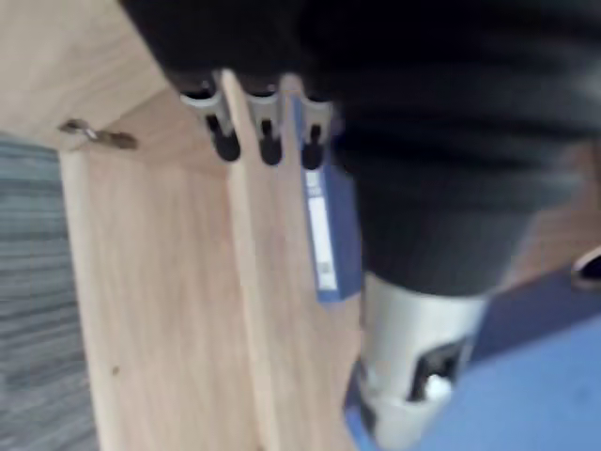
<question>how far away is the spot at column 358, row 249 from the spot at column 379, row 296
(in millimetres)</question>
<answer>Roughly 371 mm</answer>
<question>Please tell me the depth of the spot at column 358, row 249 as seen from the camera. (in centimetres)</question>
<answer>Roughly 45.4 cm</answer>
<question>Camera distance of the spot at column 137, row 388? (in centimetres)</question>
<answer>Roughly 53.5 cm</answer>
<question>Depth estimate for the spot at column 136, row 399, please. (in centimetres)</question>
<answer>Roughly 53.2 cm</answer>
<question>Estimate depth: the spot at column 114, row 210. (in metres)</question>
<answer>Roughly 0.539 m</answer>
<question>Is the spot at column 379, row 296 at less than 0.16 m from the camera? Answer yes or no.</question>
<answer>Yes</answer>
